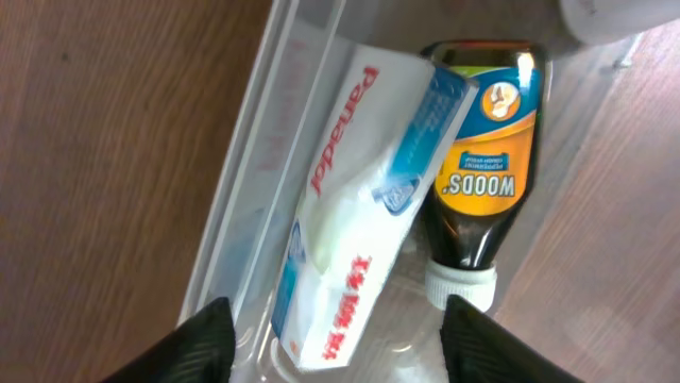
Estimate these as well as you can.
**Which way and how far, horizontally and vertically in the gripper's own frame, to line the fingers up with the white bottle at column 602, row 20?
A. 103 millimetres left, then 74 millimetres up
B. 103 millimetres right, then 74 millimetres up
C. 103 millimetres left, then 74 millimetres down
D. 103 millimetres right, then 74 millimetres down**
B. 103 millimetres right, then 74 millimetres up

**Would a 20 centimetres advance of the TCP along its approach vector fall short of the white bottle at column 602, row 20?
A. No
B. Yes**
A. No

